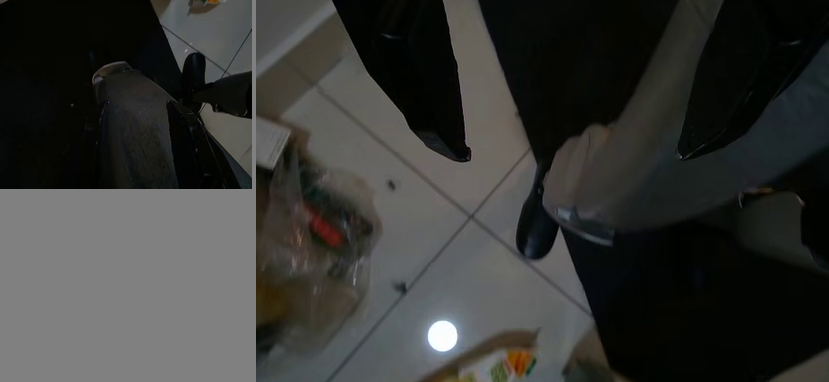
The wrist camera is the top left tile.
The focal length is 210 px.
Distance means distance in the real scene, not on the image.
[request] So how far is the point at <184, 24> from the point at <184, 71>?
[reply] 0.148 m.
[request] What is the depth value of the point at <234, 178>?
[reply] 0.068 m.
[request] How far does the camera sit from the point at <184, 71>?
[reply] 0.638 m.
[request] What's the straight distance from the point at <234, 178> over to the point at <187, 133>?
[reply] 0.022 m.
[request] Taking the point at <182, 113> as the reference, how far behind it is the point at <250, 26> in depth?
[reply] 0.596 m.
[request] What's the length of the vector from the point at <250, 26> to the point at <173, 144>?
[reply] 0.754 m.
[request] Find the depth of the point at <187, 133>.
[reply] 0.083 m.
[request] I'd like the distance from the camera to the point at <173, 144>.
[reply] 0.100 m.
